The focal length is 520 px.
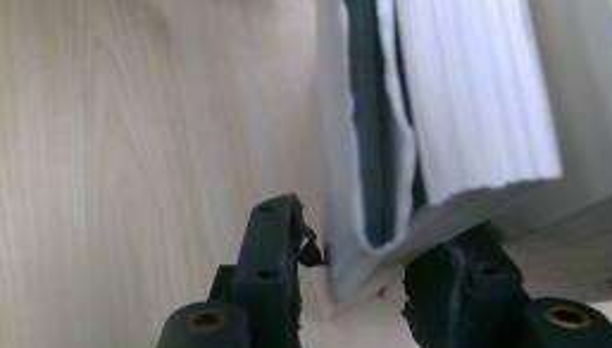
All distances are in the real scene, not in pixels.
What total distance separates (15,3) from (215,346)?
0.299m

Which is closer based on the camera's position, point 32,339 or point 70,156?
point 32,339

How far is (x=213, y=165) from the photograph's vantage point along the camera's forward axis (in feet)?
0.866

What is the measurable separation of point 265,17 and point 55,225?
0.154m

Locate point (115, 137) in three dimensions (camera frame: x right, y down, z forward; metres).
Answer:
(-0.098, -0.019, 0.269)

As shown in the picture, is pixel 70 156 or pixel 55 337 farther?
pixel 70 156

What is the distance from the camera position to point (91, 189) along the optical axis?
0.855 feet

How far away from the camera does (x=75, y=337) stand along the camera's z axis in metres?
0.239

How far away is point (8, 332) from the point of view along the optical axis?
0.239 meters

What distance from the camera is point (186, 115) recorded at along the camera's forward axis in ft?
0.894

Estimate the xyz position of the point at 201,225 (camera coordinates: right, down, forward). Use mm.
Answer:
(-52, 26, 255)

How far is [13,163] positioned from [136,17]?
3.99 inches

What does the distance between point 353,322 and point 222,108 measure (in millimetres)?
128

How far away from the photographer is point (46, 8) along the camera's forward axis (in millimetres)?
293

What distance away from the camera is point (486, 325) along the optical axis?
77 mm

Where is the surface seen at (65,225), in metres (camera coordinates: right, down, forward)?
(-0.119, 0.026, 0.255)

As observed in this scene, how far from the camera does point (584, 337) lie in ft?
0.214

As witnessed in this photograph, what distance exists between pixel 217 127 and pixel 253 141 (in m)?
0.020

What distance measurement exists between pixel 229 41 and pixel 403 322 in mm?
172

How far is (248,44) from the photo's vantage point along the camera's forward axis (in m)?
0.284
